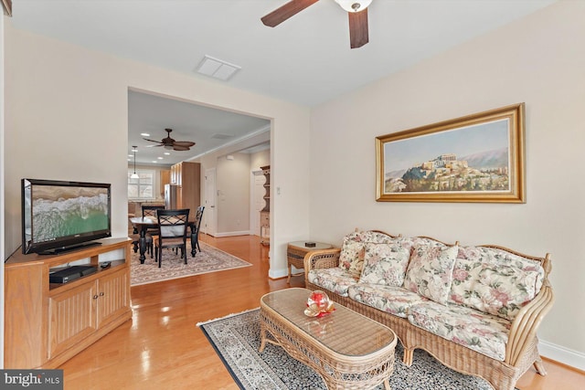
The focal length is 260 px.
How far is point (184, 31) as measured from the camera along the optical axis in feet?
7.84

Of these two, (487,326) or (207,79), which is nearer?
(487,326)

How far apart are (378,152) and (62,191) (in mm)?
3150

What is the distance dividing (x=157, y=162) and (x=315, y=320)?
34.6 feet

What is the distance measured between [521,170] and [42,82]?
4.22 m

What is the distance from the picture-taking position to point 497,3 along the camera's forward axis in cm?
202

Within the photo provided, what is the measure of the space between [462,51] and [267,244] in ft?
17.3

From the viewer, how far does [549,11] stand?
2.04 metres

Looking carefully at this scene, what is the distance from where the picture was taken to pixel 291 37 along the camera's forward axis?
8.07ft

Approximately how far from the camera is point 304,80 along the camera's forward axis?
11.0 ft

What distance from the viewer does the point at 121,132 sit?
281cm

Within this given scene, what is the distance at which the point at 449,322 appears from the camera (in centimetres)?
177

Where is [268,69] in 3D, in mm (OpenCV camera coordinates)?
(-281, -1453, 3074)

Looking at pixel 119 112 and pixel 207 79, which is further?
pixel 207 79

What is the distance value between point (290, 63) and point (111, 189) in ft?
7.57

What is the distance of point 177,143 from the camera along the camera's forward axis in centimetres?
565

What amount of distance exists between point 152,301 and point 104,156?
5.57 feet

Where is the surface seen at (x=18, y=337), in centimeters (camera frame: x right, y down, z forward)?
(-180, 94, 174)

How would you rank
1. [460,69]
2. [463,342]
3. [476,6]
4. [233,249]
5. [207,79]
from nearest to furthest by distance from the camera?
1. [463,342]
2. [476,6]
3. [460,69]
4. [207,79]
5. [233,249]

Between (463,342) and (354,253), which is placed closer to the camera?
(463,342)

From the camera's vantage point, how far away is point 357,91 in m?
3.57

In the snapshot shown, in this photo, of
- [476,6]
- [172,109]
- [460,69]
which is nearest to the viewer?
[476,6]

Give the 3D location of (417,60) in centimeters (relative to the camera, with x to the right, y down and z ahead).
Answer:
(134, -144, 284)
